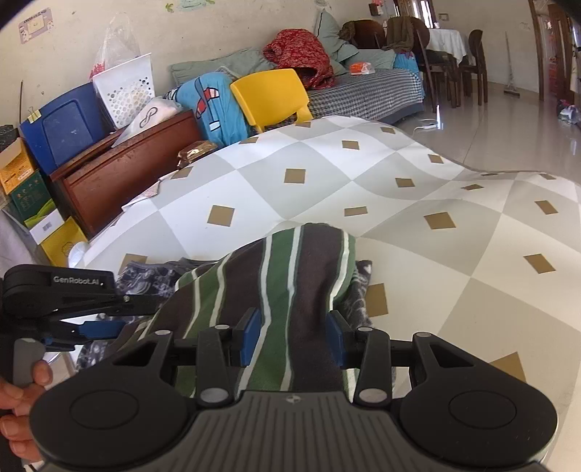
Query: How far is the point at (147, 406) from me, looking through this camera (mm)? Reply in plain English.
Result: Looking through the camera, the point at (147, 406) is about 48 mm away.
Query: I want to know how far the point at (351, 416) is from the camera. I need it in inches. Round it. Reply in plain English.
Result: In camera coordinates, the point at (351, 416) has a depth of 2 in.
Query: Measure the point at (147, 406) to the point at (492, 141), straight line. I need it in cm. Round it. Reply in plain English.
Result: Measured in 3D, the distance from the point at (147, 406) to the point at (492, 141) is 192 cm.
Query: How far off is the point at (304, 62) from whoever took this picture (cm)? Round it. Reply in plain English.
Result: The point at (304, 62) sits 106 cm from the camera.
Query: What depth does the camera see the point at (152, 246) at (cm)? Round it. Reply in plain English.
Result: In this image, the depth of the point at (152, 246) is roughly 43 cm.
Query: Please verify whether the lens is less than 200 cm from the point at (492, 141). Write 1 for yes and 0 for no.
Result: 1
